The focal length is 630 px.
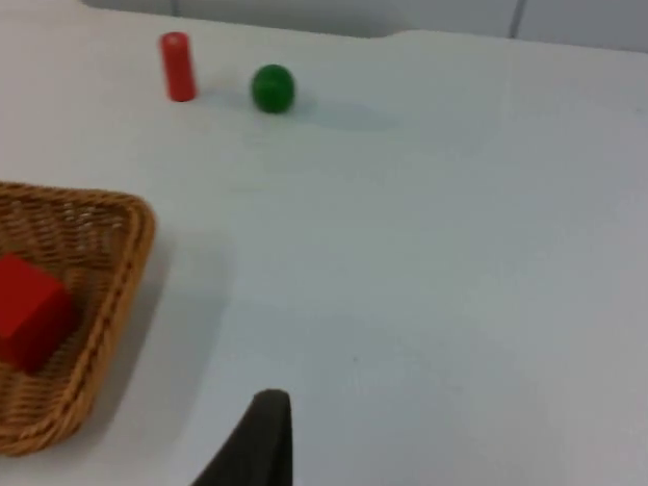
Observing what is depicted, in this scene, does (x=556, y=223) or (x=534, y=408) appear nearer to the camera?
(x=534, y=408)

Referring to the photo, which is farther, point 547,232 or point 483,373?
point 547,232

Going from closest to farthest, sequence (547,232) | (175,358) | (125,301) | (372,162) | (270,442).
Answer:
(270,442) < (125,301) < (175,358) < (547,232) < (372,162)

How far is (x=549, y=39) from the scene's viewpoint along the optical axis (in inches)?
28.52

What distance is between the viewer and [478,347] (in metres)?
0.450

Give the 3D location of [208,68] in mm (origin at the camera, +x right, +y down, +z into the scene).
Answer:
(-123, -186, 684)

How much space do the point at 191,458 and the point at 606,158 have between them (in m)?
0.447

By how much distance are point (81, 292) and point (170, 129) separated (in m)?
0.209

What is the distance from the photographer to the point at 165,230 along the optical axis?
1.722 ft

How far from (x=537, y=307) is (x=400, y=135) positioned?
22.0 centimetres

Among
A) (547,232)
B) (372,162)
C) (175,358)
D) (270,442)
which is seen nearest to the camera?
(270,442)

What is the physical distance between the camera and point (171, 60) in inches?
24.11

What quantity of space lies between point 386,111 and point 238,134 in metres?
0.148

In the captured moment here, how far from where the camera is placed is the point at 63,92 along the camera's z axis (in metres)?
0.652

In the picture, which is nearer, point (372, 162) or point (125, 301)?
point (125, 301)

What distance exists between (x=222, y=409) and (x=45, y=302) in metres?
0.132

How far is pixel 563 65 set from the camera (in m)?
0.693

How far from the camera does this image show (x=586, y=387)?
0.429 m

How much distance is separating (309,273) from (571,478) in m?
0.229

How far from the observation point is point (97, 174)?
1.869 feet

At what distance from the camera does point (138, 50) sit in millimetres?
704

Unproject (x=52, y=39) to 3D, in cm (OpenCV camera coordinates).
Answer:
(-30.3, -22.7, 71.9)

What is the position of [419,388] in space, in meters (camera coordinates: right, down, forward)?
(0.065, 0.099, 0.427)
